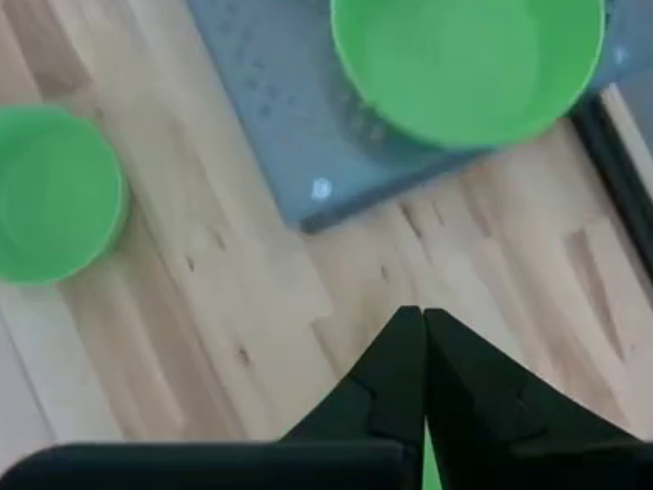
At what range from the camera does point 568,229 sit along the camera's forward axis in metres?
0.403

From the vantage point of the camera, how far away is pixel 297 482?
0.118 feet

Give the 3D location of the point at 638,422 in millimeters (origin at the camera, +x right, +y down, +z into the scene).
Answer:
(236, 134, 392)

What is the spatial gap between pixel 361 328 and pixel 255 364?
82 millimetres

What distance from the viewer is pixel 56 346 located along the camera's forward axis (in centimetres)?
40.9

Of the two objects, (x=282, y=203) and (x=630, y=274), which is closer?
(x=282, y=203)

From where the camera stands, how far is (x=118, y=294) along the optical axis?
16.16 inches

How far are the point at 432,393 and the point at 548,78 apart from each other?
208mm

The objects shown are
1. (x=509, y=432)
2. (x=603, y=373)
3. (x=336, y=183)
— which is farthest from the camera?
(x=603, y=373)

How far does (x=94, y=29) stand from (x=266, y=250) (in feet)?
0.703

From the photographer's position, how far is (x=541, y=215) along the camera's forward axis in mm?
404

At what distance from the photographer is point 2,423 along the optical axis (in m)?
0.407

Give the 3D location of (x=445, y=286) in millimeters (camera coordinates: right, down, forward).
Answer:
(90, 31, 403)

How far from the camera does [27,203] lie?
0.413 meters

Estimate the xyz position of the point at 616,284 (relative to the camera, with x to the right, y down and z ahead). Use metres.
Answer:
(0.223, 0.030, 0.399)

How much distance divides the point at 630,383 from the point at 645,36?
10.06 inches

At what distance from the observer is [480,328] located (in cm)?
40.0

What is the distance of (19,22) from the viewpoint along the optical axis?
42.7 centimetres

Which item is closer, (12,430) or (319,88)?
(319,88)

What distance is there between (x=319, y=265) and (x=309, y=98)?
15.8 centimetres

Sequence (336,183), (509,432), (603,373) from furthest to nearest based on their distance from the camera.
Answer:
(603,373) > (336,183) > (509,432)

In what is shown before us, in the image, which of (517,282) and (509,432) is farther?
(517,282)

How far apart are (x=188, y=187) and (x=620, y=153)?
0.325m
